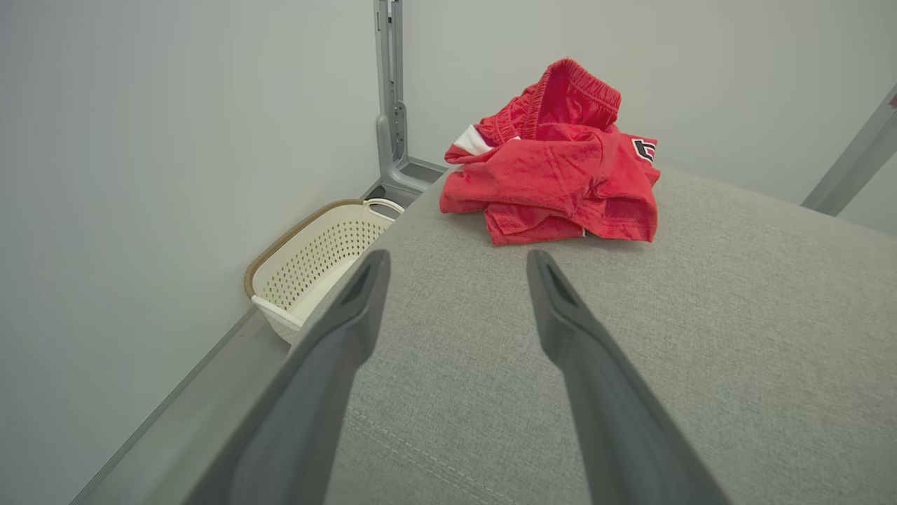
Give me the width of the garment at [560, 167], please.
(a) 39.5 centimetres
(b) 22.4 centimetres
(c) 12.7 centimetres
b
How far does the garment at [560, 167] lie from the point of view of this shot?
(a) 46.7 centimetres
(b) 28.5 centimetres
b
